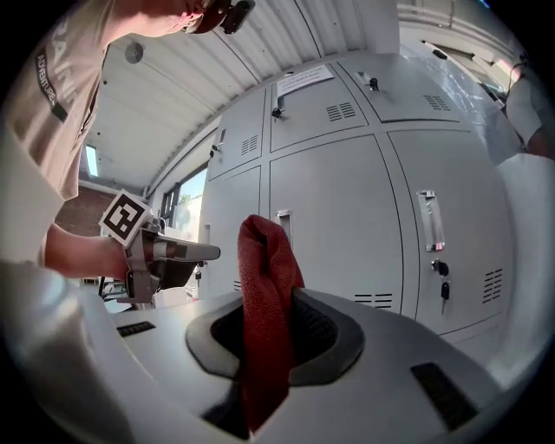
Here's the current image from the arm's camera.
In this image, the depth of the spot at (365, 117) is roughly 228 mm.
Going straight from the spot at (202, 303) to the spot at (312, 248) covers 216 mm.
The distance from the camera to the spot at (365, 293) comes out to 190 mm.
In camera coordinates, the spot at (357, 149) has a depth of 232 mm.
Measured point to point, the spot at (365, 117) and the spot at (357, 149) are 105 mm apart.
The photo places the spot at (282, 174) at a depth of 310 mm.
